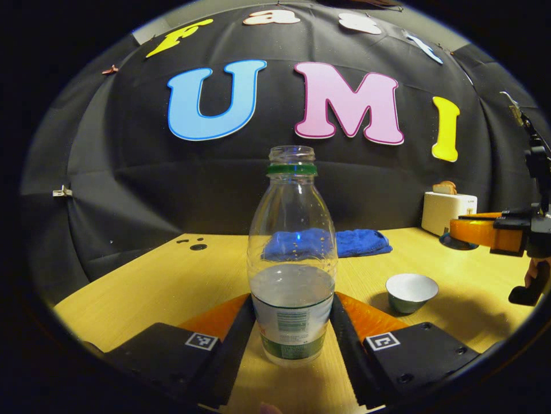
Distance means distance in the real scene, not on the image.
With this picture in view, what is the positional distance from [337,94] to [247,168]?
1.209 ft

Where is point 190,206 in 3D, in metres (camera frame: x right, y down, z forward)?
(-0.281, -0.002, 0.569)

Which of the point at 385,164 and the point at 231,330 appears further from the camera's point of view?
the point at 385,164

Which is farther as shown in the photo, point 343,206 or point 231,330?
point 343,206

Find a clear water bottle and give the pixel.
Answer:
(292, 259)

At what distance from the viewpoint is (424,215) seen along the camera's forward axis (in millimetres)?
535

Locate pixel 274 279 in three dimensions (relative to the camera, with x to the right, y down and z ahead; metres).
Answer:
(-0.002, 0.047, 0.100)

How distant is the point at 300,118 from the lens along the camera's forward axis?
0.459 metres

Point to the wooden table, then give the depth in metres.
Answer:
[162, 287], 0.279 metres

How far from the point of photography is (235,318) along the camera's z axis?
0.097m

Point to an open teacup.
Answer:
(411, 292)

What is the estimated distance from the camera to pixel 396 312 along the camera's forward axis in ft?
0.605

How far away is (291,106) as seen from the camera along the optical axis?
448 mm

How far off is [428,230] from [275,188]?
0.697 m

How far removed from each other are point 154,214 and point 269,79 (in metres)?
0.634

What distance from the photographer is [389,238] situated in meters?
0.486

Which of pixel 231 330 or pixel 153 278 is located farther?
pixel 153 278

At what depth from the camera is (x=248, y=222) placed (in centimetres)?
58.0

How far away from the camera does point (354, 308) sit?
0.100 metres

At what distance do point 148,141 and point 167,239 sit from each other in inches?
16.01
